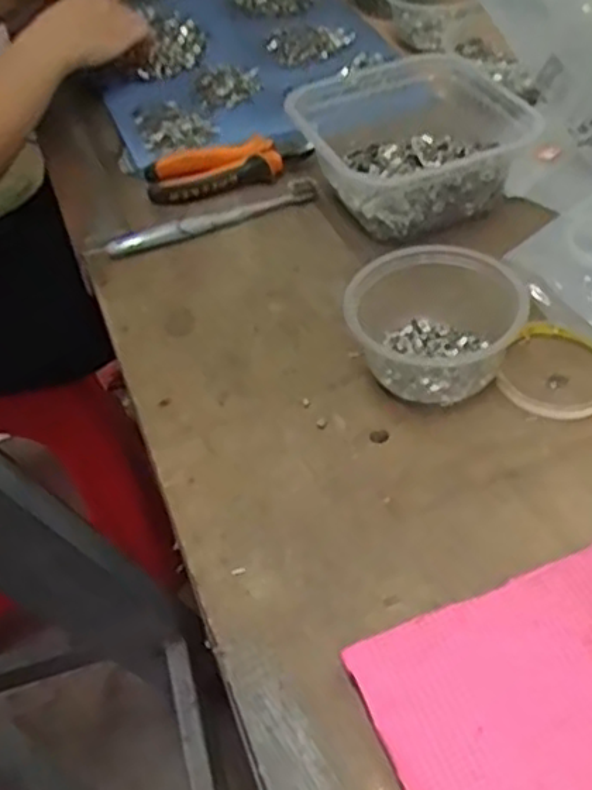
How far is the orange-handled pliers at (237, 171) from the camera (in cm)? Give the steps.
Edge pixels: (146, 183), (311, 149)
Actual span parallel to the image plane ~ 15.0 cm
Span in the image = sqrt((311 - 146)**2 + (183 - 149)**2) = 168 px
Focal length ~ 850 px
Depth = focal length * actual span / span in the image = 850 * 15.0 / 168 = 75.9 cm
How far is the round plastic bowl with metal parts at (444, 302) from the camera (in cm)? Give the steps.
Edge pixels: (342, 311), (529, 311)
Actual span parallel to the image plane ~ 12.4 cm
Span in the image = 529 - 342 = 187 px
Depth = focal length * actual span / span in the image = 850 * 12.4 / 187 = 56.4 cm
